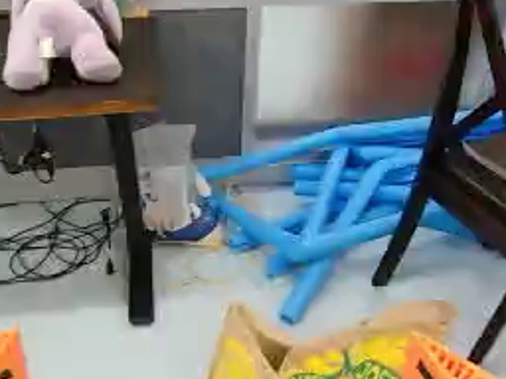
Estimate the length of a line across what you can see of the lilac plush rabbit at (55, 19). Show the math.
Physical span ≈ 22.5 cm
Endpoints: (10, 19), (121, 19)
Span in the image = 121 - 10 = 111 px
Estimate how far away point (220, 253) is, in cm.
148.6
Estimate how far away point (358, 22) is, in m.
1.426
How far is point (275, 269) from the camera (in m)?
1.395
